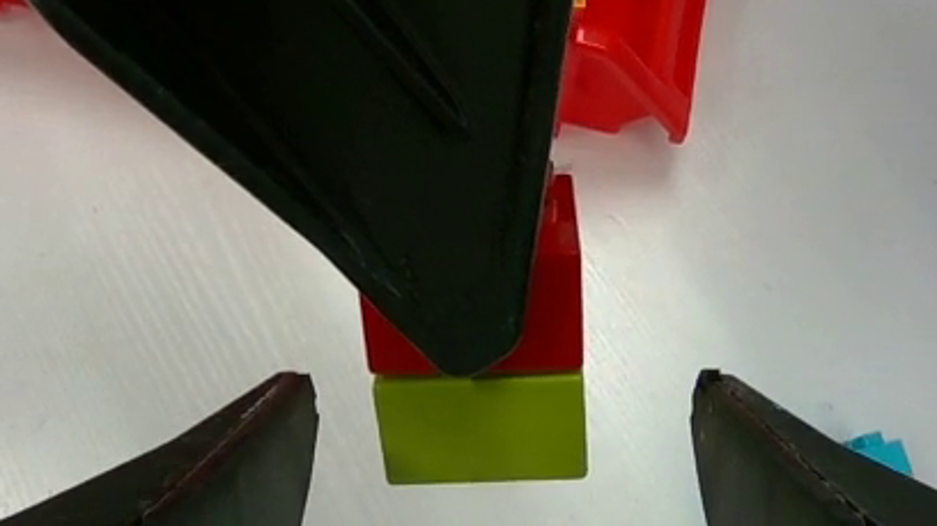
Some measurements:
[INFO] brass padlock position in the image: not in this picture
[INFO] lime green brick position in the image: (481, 426)
